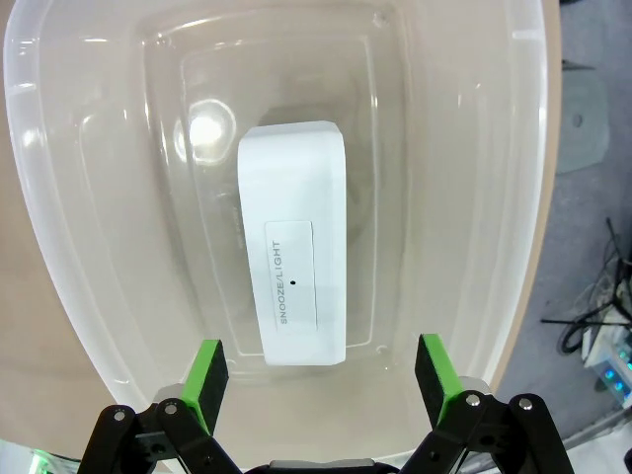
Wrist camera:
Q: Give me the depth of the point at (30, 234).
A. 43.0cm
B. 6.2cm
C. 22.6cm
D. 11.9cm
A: C. 22.6cm
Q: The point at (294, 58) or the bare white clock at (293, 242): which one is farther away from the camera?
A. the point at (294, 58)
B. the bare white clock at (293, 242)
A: A. the point at (294, 58)
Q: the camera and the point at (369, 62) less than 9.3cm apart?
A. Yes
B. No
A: B. No
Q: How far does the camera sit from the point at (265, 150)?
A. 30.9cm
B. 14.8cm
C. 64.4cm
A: B. 14.8cm
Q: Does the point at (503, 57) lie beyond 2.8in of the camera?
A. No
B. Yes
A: B. Yes
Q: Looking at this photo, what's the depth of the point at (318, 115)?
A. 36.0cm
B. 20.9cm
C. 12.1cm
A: B. 20.9cm
